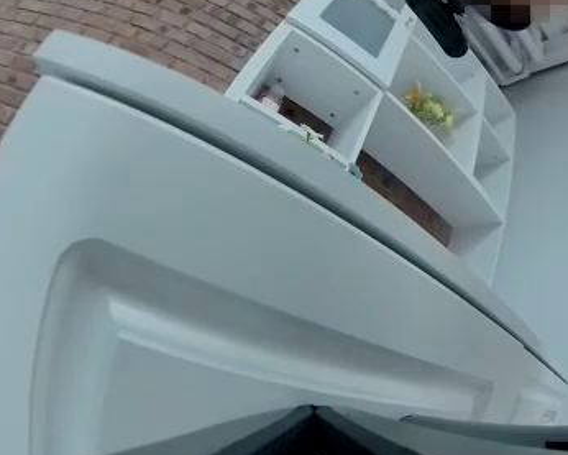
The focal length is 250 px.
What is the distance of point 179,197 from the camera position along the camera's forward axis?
3.57 inches

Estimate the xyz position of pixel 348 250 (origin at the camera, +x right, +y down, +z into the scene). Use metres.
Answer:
(0.028, 0.009, 0.105)

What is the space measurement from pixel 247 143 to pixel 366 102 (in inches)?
25.81

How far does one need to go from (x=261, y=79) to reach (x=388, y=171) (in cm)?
61.9

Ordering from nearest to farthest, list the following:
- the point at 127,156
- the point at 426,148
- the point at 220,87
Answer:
the point at 127,156 → the point at 426,148 → the point at 220,87

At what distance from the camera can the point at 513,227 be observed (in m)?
1.024

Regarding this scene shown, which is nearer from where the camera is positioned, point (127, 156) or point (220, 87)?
point (127, 156)

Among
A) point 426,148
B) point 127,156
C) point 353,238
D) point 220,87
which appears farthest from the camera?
point 220,87

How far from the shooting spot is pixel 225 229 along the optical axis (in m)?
0.095

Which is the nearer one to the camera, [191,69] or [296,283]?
[296,283]

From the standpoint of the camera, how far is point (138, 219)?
3.31 inches

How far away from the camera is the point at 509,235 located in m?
1.022

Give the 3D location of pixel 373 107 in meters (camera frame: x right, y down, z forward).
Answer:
(0.211, -0.304, 0.586)

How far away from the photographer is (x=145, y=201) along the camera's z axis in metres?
0.086

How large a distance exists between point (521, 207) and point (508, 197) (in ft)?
1.392

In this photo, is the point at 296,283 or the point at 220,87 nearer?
the point at 296,283

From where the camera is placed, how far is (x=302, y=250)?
0.101m

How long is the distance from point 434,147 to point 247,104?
1.817 ft

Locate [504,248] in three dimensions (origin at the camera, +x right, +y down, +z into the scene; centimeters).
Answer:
(114.7, 5.2, 101.7)

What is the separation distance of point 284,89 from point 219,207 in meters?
0.767

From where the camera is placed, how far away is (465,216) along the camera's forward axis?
0.884 metres

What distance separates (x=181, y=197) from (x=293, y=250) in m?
0.047

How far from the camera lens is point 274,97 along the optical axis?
65.9cm
